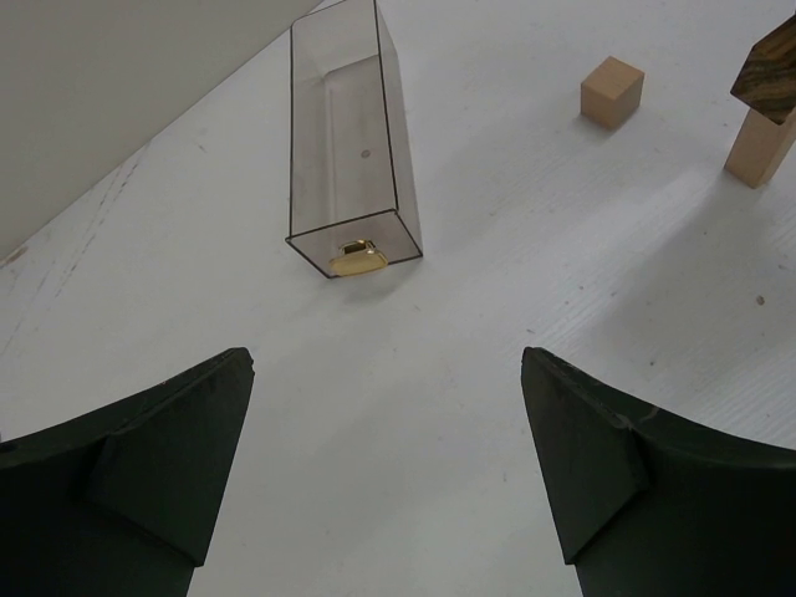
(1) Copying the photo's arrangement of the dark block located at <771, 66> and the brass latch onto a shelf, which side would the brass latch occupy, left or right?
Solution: left
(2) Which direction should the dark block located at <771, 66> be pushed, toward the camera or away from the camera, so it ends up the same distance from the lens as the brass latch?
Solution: away from the camera
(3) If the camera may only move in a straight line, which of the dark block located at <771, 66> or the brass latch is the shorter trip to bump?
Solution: the dark block
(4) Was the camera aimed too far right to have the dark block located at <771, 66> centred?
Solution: no
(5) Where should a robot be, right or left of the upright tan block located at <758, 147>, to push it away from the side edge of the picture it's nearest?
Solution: right
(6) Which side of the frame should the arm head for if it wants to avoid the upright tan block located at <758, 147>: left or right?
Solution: left
